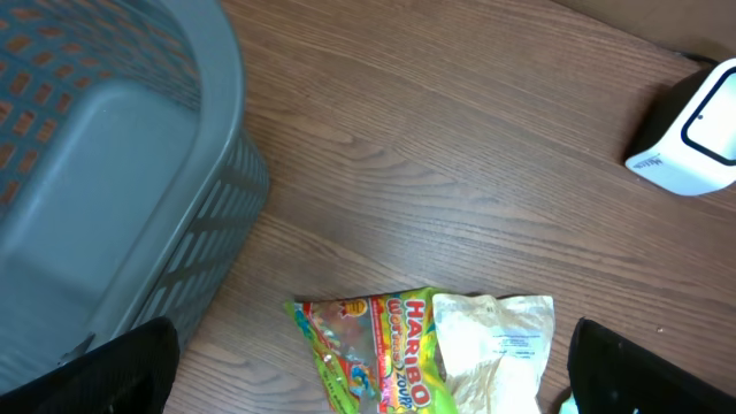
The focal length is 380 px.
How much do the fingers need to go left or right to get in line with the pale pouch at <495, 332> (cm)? Estimate: 13 cm to the right.
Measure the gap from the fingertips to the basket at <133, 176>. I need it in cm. 43 cm in a straight line.
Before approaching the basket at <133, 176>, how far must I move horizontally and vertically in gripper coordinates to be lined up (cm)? You'd move 27 cm to the left and 8 cm down.
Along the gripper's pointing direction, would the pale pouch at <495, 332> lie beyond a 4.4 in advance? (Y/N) Y
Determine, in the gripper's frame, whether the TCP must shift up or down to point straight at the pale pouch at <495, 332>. Move down.
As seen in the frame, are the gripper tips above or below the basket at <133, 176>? The gripper tips appear below the basket at <133, 176> in the frame.
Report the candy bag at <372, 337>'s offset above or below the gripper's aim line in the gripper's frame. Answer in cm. Shift 22 cm down.
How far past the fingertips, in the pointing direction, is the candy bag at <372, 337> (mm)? Approximately 220 mm.
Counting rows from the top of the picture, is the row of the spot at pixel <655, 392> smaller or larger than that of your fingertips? The row number is larger for the spot at pixel <655, 392>.
